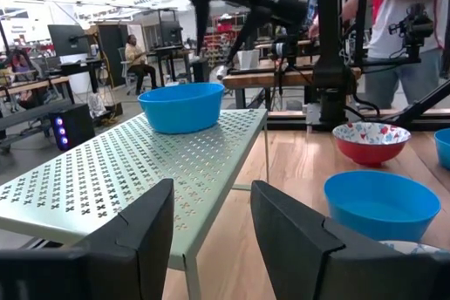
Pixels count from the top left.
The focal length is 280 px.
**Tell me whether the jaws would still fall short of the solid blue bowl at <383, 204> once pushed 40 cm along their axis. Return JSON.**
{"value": false}

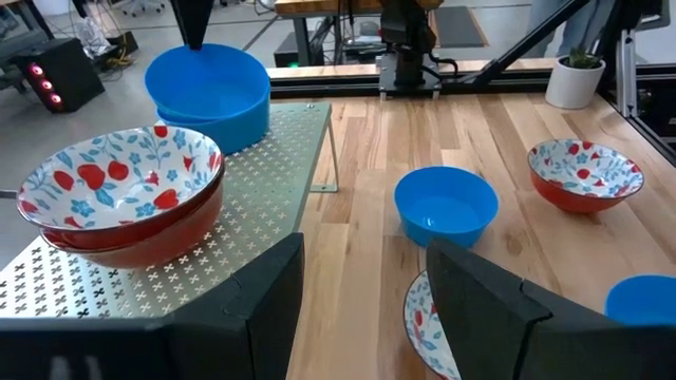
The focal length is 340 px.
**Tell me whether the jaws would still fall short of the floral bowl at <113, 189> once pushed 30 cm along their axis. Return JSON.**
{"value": false}

